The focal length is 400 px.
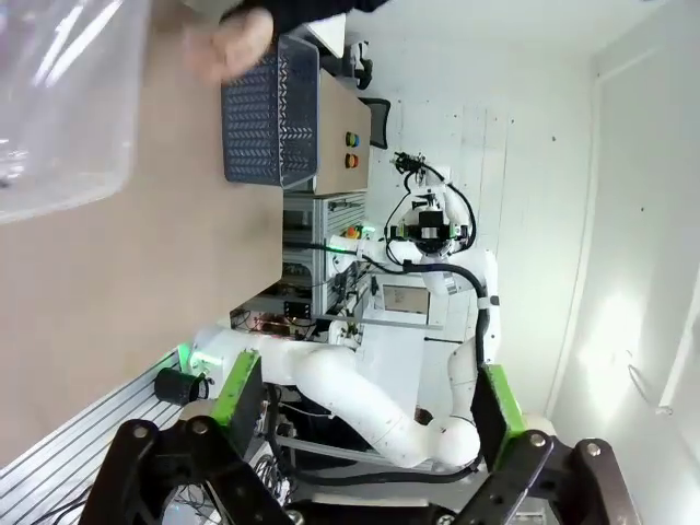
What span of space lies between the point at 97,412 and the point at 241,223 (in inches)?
19.69

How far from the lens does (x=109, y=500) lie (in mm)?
65

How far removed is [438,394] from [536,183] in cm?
183.8

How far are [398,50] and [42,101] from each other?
9.122 ft

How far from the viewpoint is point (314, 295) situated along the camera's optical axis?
2105mm

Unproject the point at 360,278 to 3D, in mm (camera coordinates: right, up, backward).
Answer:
(67, -63, -2498)

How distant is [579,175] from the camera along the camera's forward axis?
249.1cm

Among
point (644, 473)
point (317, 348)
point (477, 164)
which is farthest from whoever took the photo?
point (477, 164)

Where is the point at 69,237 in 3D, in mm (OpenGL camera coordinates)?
(-352, 38, -411)

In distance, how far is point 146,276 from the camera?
1.854ft

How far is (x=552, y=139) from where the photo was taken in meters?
2.479

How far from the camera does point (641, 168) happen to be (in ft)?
6.276

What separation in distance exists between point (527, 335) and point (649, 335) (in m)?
1.092

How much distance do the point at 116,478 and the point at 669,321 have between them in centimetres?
236.8

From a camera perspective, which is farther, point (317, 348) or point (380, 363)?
point (380, 363)

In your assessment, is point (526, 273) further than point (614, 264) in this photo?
Yes

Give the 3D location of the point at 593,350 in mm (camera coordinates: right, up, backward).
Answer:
(1744, -589, -2430)

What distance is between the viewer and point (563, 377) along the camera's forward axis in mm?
2836

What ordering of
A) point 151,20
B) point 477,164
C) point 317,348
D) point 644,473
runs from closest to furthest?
point 151,20
point 317,348
point 644,473
point 477,164

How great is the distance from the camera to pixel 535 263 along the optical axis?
8.862ft

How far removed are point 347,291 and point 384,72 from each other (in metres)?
1.641

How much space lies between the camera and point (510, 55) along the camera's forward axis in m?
2.416

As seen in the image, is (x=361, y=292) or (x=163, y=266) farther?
(x=361, y=292)
